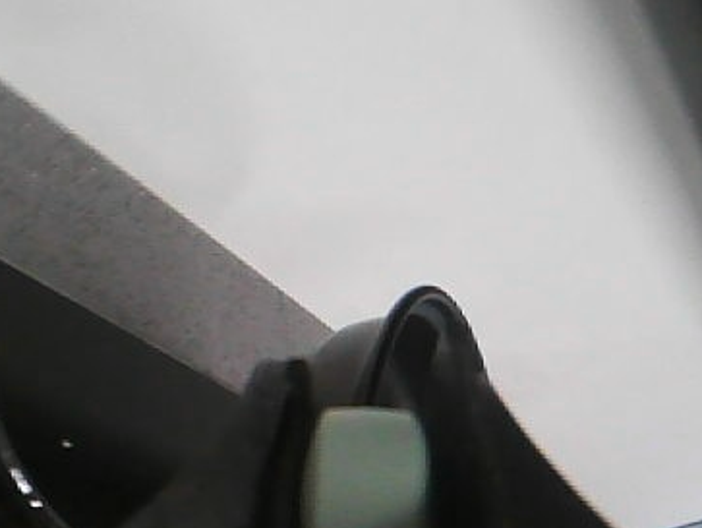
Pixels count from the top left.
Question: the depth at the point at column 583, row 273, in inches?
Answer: It's 26.1in away.

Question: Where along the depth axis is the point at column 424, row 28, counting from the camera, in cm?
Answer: 45.1cm, roughly.

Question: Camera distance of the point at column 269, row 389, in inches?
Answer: 4.0in, roughly.

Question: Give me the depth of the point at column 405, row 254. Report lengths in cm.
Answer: Maybe 61.6cm.

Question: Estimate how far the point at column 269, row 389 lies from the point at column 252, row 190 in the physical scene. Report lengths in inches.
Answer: approx 17.6in

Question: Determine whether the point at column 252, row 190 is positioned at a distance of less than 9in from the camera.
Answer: no

